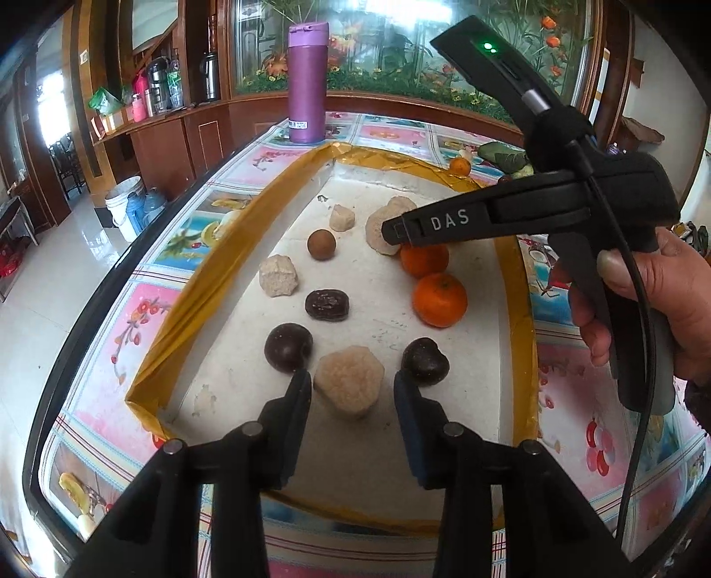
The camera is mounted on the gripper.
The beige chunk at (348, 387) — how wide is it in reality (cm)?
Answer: 2.9 cm
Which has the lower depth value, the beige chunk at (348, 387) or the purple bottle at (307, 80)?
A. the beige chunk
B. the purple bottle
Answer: A
